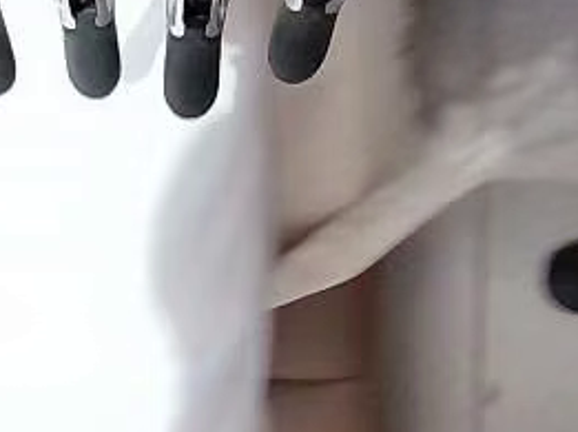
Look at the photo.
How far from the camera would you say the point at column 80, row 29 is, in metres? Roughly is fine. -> 0.16m
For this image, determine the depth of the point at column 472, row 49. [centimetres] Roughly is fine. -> 63cm
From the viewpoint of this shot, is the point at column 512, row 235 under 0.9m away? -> Yes
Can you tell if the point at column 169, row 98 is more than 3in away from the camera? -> Yes
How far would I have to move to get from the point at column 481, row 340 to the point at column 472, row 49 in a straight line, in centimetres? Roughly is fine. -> 26cm
